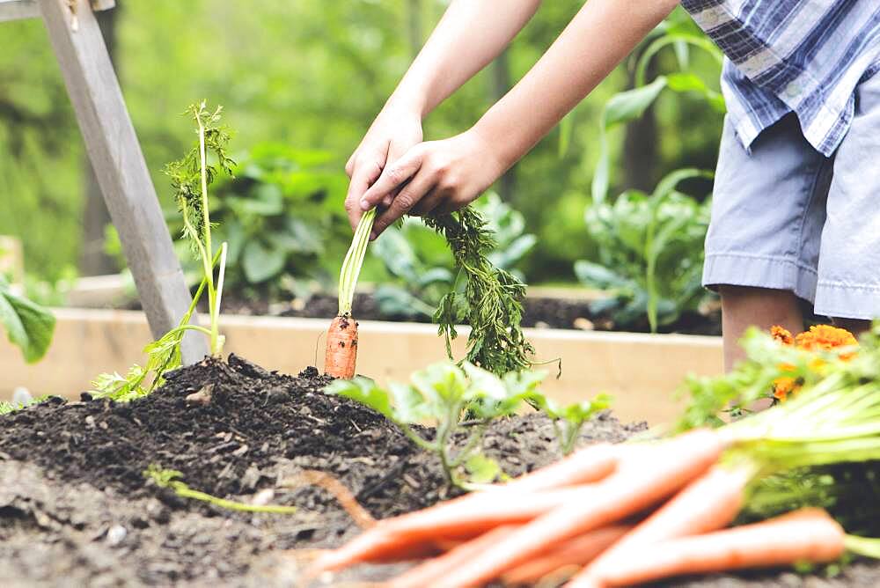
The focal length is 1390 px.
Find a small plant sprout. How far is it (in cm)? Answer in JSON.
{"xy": [199, 236], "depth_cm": 120.3}
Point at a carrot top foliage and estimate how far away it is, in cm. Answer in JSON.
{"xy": [482, 297], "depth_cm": 119.2}
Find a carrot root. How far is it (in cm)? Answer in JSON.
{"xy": [341, 348], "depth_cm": 116.3}
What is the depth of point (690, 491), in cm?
87.9
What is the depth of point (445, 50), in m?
1.244
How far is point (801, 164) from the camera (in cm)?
130.1
